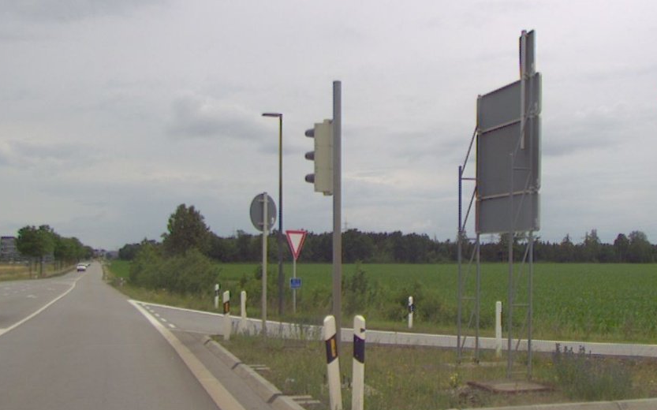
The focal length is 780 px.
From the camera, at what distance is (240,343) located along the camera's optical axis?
1458cm

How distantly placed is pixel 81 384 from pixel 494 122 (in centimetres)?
774

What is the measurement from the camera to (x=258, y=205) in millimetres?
15940

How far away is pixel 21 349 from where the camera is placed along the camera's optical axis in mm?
14113

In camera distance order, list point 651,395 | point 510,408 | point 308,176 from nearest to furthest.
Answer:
point 510,408 → point 651,395 → point 308,176

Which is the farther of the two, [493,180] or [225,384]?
[493,180]

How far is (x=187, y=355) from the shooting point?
13473mm

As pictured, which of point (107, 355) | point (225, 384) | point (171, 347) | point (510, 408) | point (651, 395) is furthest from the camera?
point (171, 347)

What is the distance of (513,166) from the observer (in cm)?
1177

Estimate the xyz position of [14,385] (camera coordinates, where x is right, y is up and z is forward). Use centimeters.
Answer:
(-393, -217, 976)

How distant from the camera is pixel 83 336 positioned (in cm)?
1677

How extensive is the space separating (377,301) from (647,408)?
71.8 ft

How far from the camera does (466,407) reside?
7.88 meters

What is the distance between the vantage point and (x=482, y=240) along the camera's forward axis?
44.3 ft

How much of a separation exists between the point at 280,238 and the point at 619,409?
2041 centimetres

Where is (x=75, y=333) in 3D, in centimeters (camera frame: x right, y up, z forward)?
(-577, -282, 1786)

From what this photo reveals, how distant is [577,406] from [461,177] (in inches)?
232

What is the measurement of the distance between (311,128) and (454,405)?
4226 mm

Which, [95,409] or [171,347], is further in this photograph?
[171,347]

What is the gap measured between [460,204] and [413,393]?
15.5 feet

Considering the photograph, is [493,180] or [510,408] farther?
[493,180]

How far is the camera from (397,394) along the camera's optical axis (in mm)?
9079

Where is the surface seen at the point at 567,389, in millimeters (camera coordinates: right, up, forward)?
(2783, -2062, 8874)
